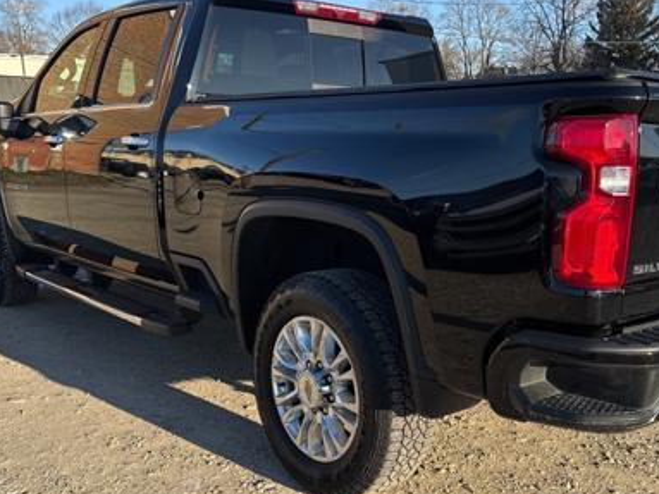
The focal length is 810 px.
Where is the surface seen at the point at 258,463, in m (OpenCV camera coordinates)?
(-0.31, 0.94, 3.48)

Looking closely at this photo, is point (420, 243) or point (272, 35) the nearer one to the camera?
point (420, 243)

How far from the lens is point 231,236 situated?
11.2 feet

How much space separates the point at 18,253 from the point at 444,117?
4.36 meters

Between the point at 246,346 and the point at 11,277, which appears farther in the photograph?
the point at 11,277

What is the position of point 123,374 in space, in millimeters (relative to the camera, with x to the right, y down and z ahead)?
(-1195, 742, 4719)

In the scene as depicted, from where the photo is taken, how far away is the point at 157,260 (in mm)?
4099

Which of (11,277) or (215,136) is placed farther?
(11,277)

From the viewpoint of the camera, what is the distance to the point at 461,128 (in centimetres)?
244

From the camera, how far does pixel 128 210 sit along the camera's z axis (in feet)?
13.9

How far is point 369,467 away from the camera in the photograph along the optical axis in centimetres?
291

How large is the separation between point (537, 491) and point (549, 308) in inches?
48.3

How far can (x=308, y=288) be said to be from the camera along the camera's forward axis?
303 centimetres

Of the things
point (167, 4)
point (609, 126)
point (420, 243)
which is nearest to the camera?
point (609, 126)

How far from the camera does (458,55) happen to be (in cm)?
4278

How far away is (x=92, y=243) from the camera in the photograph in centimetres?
474

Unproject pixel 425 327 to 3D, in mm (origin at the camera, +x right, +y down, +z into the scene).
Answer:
(316, 265, 2614)

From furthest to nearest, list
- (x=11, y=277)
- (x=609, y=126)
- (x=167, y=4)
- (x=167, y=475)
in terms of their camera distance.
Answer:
(x=11, y=277) > (x=167, y=4) > (x=167, y=475) > (x=609, y=126)

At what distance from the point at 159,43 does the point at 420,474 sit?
2477 millimetres

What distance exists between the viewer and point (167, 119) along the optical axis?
12.7 ft

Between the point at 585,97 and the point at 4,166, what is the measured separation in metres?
4.65

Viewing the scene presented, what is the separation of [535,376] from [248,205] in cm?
146

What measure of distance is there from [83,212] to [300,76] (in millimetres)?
1482
